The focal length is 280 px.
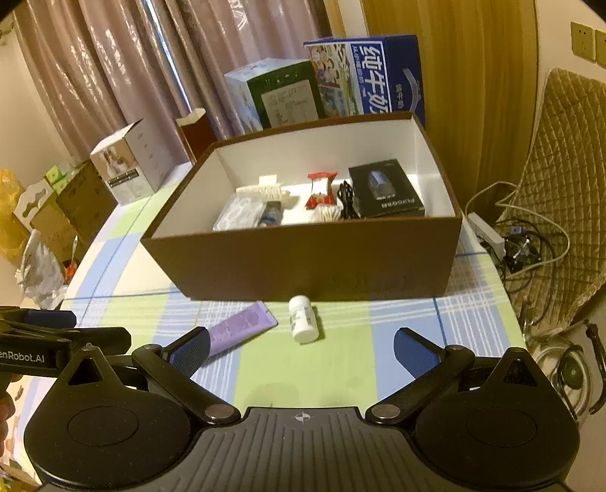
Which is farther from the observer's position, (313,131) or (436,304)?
(313,131)

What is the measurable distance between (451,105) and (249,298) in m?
0.667

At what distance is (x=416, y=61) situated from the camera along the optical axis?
1.283ft

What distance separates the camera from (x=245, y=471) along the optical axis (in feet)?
0.128

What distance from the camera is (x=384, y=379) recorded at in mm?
247

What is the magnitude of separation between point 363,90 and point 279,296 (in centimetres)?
42.6

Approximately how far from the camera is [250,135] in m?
0.430

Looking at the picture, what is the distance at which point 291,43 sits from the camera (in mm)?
1098

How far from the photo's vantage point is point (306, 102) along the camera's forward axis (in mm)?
463

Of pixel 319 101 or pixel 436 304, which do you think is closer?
pixel 436 304

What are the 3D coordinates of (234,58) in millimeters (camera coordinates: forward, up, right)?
(1120, 1012, -340)

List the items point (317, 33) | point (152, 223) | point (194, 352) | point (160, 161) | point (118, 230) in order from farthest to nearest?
1. point (317, 33)
2. point (160, 161)
3. point (118, 230)
4. point (152, 223)
5. point (194, 352)

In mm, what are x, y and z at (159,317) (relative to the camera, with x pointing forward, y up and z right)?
(373, -84, -211)

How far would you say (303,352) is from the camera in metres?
0.289

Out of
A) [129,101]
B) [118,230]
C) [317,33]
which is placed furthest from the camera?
[129,101]

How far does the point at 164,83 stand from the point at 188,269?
4.580 ft

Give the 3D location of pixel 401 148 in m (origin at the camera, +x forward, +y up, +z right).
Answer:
(0.403, 0.178, 0.155)

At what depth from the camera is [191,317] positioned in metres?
0.360

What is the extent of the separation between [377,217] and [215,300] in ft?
0.776

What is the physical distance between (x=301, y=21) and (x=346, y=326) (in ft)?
4.584

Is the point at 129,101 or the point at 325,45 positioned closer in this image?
the point at 325,45

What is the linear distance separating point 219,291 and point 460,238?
322 mm

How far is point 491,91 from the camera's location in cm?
52.4
